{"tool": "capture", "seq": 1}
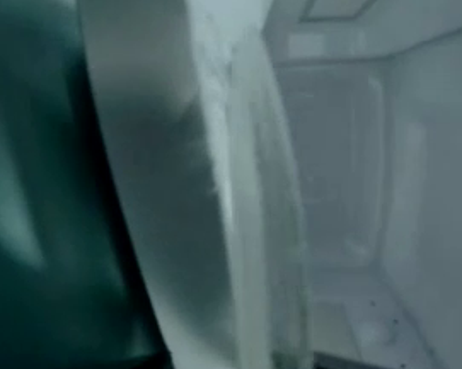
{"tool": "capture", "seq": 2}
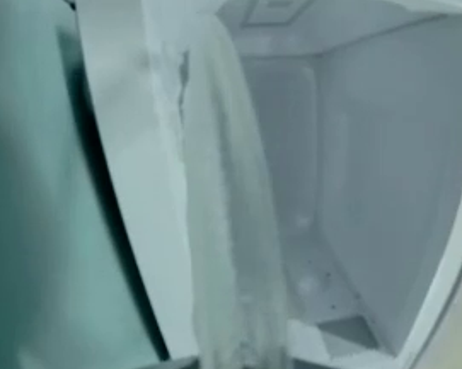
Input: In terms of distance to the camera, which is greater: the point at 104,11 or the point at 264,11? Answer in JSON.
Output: {"answer": "point at 264,11"}
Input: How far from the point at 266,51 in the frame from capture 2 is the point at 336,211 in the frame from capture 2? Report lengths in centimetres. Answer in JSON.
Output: {"answer_cm": 22.5}
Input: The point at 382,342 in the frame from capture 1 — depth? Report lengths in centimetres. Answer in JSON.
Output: {"answer_cm": 22.1}
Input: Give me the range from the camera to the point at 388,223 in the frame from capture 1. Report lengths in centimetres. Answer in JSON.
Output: {"answer_cm": 29.8}
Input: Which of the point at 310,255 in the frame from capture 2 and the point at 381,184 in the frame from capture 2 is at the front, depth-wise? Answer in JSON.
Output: {"answer": "point at 381,184 in the frame from capture 2"}
